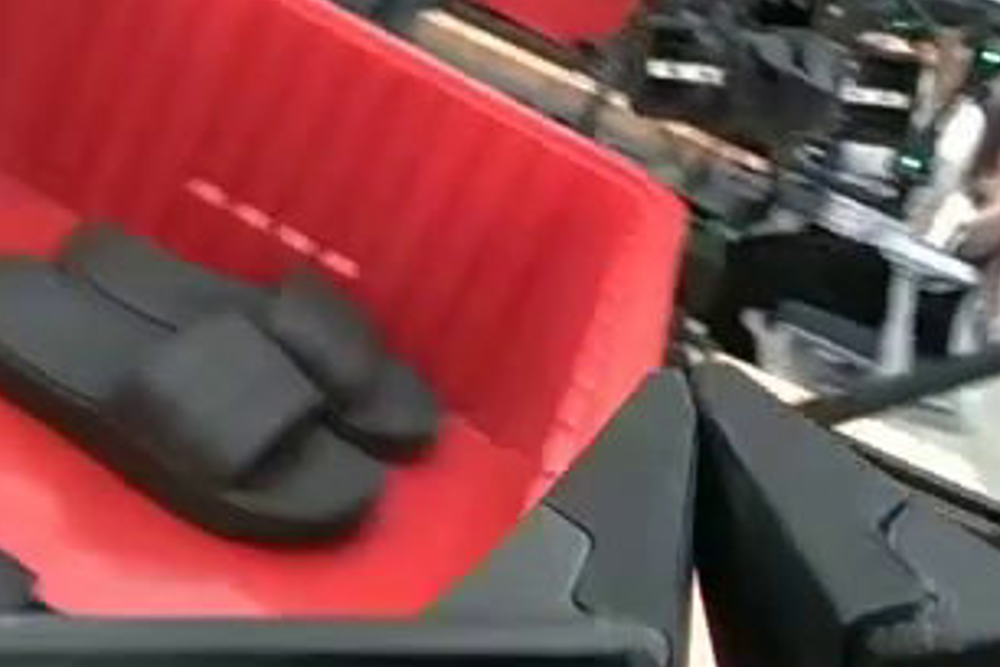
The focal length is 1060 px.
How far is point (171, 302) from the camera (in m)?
0.607
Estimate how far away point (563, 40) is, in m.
2.410
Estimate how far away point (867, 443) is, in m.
0.908
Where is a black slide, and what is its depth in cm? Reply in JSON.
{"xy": [191, 403], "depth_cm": 49.8}
